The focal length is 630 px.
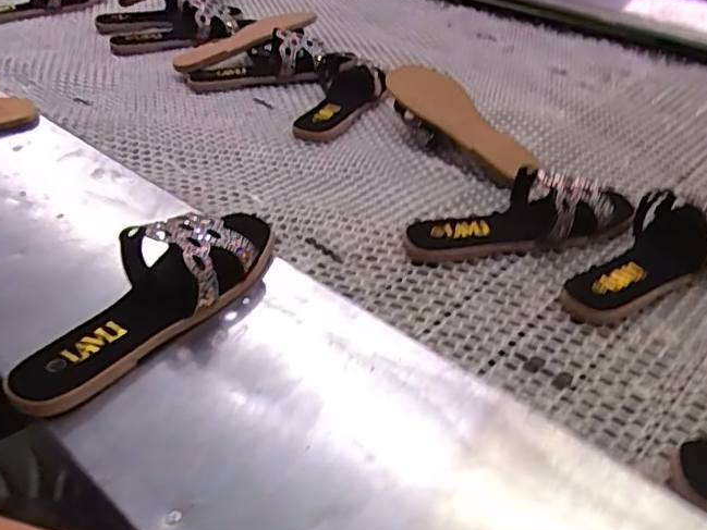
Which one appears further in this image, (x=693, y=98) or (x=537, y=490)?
(x=693, y=98)

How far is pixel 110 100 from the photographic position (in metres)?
0.993

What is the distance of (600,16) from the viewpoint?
113.6 centimetres

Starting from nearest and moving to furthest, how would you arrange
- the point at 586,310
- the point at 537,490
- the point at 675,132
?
the point at 537,490, the point at 586,310, the point at 675,132

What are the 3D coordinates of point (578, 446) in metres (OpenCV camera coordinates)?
(0.155, 0.125, 0.412)

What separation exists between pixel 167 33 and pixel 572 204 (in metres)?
0.918

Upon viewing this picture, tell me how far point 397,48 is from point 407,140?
0.388 meters

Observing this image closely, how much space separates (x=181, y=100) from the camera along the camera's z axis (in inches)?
38.87

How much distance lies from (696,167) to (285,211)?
0.514 m

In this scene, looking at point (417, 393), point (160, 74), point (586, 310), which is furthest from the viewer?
point (160, 74)

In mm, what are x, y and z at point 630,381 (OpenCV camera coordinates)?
(225, 95, 485)

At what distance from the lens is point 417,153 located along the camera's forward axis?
31.80 inches

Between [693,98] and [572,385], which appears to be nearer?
[572,385]

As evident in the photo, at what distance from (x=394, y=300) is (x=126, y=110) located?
1.898 ft

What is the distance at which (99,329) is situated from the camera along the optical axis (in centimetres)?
51.9

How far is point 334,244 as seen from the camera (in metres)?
0.665

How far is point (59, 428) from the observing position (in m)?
0.464

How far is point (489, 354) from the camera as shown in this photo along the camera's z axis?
1.709 feet

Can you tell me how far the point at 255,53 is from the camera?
3.619 feet

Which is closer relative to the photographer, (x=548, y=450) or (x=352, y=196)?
(x=548, y=450)

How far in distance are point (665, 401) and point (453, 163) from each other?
16.70 inches

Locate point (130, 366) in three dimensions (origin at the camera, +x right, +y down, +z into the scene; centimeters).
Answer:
(-17.0, 7.9, 50.4)

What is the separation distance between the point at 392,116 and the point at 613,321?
0.482 meters
